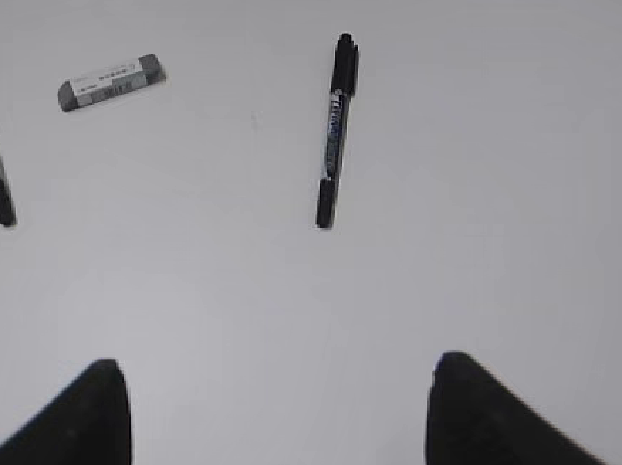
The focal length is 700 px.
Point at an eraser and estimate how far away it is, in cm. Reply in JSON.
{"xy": [101, 85], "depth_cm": 42.1}
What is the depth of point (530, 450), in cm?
8.7
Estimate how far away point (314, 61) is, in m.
0.44
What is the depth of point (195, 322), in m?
0.36
